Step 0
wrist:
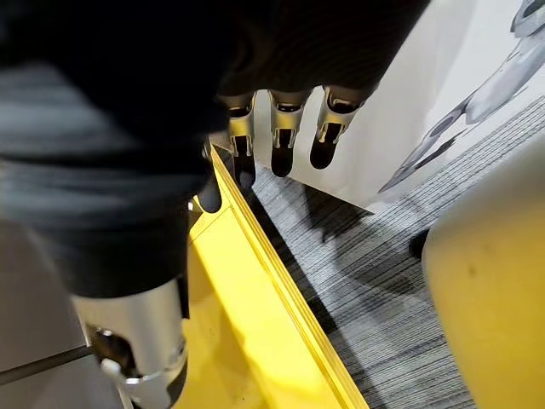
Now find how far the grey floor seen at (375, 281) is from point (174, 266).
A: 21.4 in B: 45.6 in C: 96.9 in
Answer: A: 21.4 in
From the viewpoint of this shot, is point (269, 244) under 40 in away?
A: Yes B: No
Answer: A: Yes
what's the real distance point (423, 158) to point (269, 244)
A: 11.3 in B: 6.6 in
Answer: A: 11.3 in
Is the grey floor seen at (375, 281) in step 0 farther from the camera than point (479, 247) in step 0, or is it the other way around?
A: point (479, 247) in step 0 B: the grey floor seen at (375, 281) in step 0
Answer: B: the grey floor seen at (375, 281) in step 0
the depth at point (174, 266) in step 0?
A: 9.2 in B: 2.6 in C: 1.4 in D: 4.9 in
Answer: B: 2.6 in
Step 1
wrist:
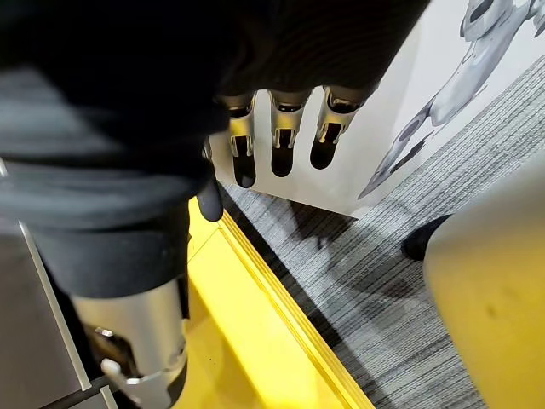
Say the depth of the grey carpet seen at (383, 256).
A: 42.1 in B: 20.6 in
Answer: B: 20.6 in
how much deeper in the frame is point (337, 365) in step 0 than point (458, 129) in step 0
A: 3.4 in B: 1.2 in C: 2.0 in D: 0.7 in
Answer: A: 3.4 in
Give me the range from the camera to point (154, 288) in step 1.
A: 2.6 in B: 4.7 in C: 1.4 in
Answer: A: 2.6 in
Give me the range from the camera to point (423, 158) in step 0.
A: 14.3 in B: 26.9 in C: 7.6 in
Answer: A: 14.3 in
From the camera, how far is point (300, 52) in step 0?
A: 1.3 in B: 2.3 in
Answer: B: 2.3 in
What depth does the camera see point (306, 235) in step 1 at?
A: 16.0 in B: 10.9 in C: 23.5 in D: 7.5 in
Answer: C: 23.5 in
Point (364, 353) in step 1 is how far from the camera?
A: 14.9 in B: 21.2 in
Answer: B: 21.2 in
